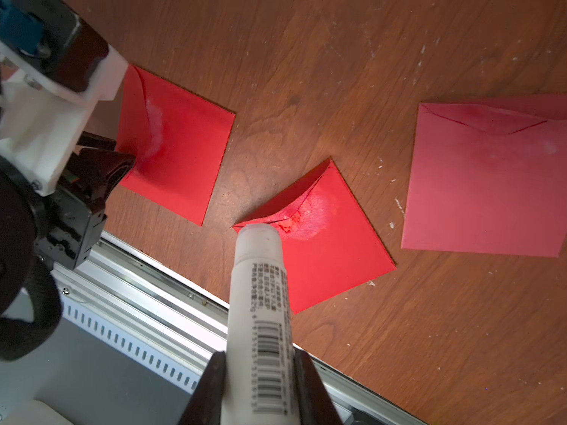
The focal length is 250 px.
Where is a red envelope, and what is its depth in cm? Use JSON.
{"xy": [334, 252], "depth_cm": 23.3}
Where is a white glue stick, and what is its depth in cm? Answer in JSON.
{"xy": [259, 416], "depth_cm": 6.7}
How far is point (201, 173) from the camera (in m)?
0.241
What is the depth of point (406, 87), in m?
0.183
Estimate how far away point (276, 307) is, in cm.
8.9
